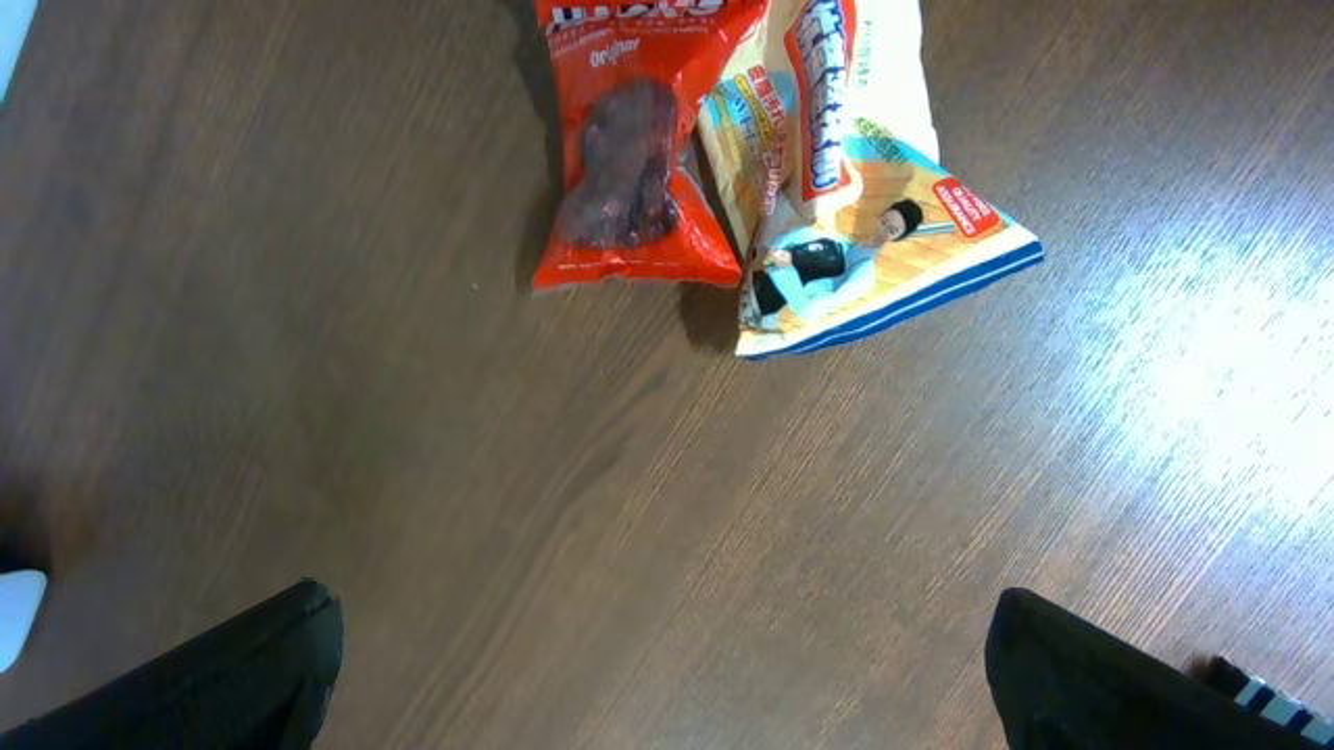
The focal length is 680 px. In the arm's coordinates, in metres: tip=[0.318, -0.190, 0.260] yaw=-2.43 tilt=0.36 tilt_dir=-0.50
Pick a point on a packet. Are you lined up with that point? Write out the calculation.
Packet: at (872, 240)
Going straight down, the gripper lands at: (730, 393)
Gap right in the picture ≈ 0.063 m
Gap up in the picture ≈ 0.074 m
Picture right, in the arm's axes = (cos(yaw), sin(yaw)) = (cos(-2.43), sin(-2.43)) = (-0.757, -0.653)
Picture up, in the arm's axes = (-sin(yaw), cos(yaw)) = (0.653, -0.757)
Move = gap right · picture right + gap up · picture up = 0.063 · (-0.757, -0.653) + 0.074 · (0.653, -0.757) = (0.001, -0.097) m
New position = tip + move = (0.318, -0.190) + (0.001, -0.097) = (0.319, -0.287) m
Length of the move = √(0.001² + (-0.097)²) = 0.097 m
Lined up (within 0.02 m)? 0.097 ≥ 0.02, so no
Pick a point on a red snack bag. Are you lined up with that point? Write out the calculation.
Red snack bag: at (640, 53)
Going straight down, the gripper lands at: (730, 393)
Gap right in the picture ≈ -0.038 m
Gap up in the picture ≈ 0.154 m
Picture right, in the arm's axes = (cos(yaw), sin(yaw)) = (cos(-2.43), sin(-2.43)) = (-0.757, -0.653)
Picture up, in the arm's axes = (-sin(yaw), cos(yaw)) = (0.653, -0.757)
Move = gap right · picture right + gap up · picture up = -0.038 · (-0.757, -0.653) + 0.154 · (0.653, -0.757) = (0.129, -0.092) m
New position = tip + move = (0.318, -0.190) + (0.129, -0.092) = (0.447, -0.282) m
Length of the move = √(0.129² + (-0.092)²) = 0.158 m
Lined up (within 0.02 m)? 0.158 ≥ 0.02, so no
